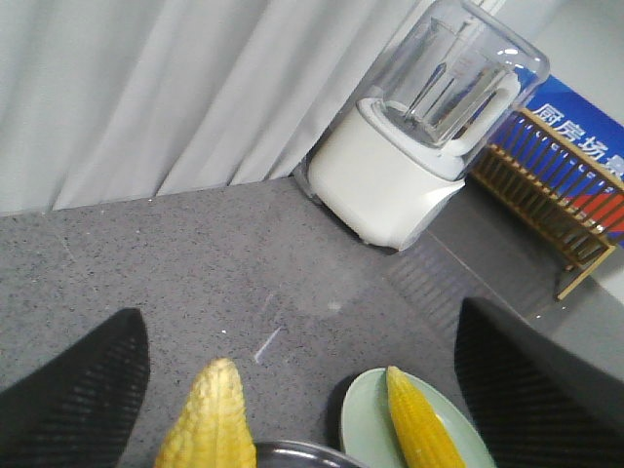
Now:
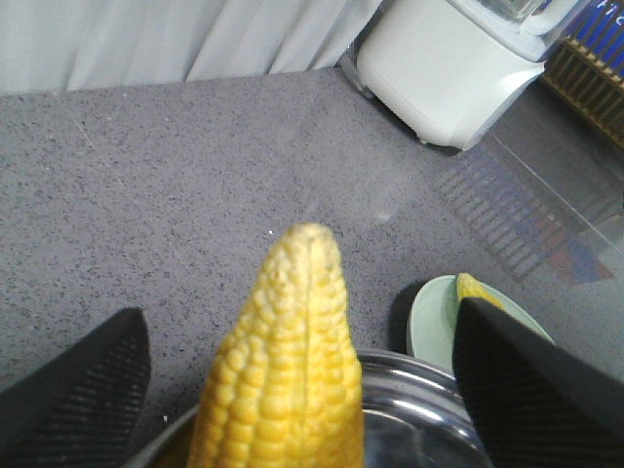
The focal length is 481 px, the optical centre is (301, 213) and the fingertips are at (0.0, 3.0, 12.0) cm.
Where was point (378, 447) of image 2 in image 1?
out of view
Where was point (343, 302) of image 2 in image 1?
[242, 407]
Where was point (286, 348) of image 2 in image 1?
[203, 437]
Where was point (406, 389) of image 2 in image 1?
out of view
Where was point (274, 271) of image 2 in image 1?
[198, 390]
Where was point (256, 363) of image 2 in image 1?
[186, 447]
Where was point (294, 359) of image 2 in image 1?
[208, 444]
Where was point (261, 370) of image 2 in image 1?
[188, 452]
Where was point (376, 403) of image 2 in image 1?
out of view
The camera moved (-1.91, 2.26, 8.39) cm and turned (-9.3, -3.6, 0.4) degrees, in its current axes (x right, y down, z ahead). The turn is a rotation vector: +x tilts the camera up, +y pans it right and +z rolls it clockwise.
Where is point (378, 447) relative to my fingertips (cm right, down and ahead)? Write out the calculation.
Match in image 1: out of view, so can't triangulate
Depth by eye ≈ 20.7 cm
Right of the camera = (x - centre x) · depth / focal length = (378 - 301) · 20.7 / 481 = 3.3 cm
Down from the camera = (y - centre y) · depth / focal length = (447 - 213) · 20.7 / 481 = 10.1 cm
From the fingertips = (right, down, depth) - fingertips = (3.3, 10.1, 20.7) - (0.0, 3.0, 12.0) = (3.3, 7.1, 8.7) cm
Would the fingertips close on that exact spot? no
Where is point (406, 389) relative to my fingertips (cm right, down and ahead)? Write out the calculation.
Match in image 1: out of view, so can't triangulate
Depth by eye ≈ 20.3 cm
Right of the camera = (x - centre x) · depth / focal length = (406 - 301) · 20.3 / 481 = 4.4 cm
Down from the camera = (y - centre y) · depth / focal length = (389 - 213) · 20.3 / 481 = 7.4 cm
From the fingertips = (right, down, depth) - fingertips = (4.4, 7.4, 20.3) - (0.0, 3.0, 12.0) = (4.4, 4.4, 8.3) cm
Would the fingertips close on that exact spot? no
